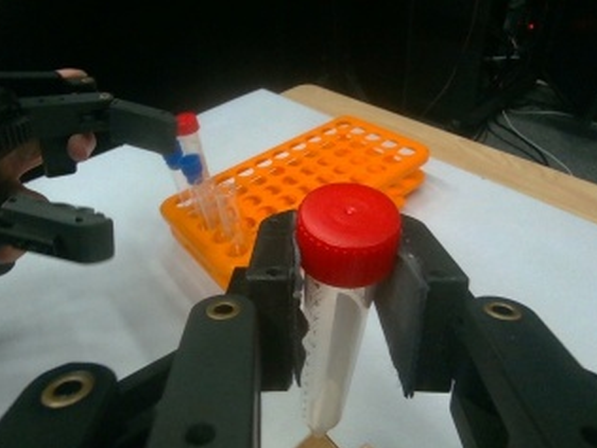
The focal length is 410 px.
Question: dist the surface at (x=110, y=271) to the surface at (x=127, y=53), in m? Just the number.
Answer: 0.920

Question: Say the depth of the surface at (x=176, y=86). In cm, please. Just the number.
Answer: 124.5

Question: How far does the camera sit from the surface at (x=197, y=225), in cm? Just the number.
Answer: 34.2

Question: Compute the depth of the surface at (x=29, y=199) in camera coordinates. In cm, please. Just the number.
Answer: 15.8

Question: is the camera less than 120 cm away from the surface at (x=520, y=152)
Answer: nope

